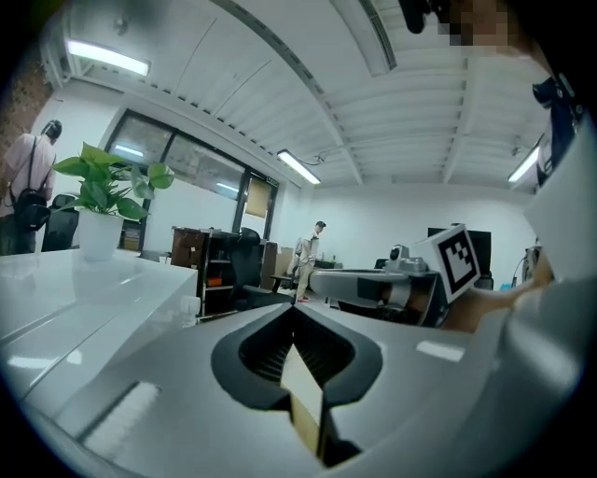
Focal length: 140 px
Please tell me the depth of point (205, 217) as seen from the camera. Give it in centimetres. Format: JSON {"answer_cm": 230.6}
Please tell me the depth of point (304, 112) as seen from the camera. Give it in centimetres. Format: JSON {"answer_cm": 160.5}
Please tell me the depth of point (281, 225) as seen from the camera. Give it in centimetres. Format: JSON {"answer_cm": 329.6}
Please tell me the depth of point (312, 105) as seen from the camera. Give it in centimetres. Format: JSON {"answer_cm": 132.9}
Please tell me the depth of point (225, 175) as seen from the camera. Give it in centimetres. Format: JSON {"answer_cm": 250.5}
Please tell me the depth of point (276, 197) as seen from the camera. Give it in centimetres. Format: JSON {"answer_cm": 346.9}
